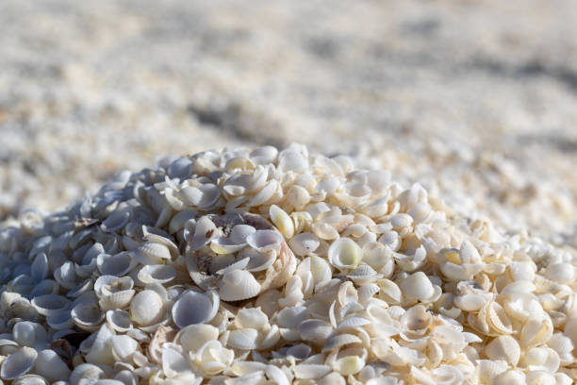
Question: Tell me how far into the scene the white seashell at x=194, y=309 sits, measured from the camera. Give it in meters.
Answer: 0.226 m

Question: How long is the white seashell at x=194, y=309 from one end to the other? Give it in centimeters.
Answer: 1.2 cm

